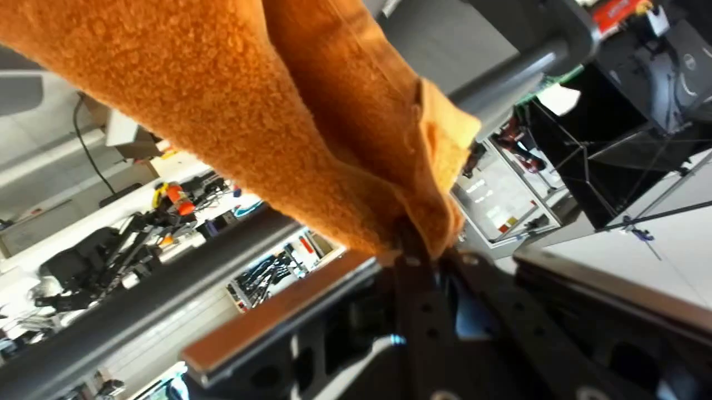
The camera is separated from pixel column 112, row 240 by 1.09 metres.
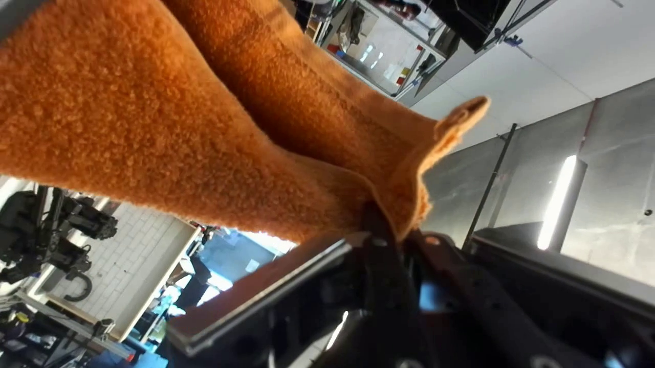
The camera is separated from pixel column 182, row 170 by 0.15 metres.
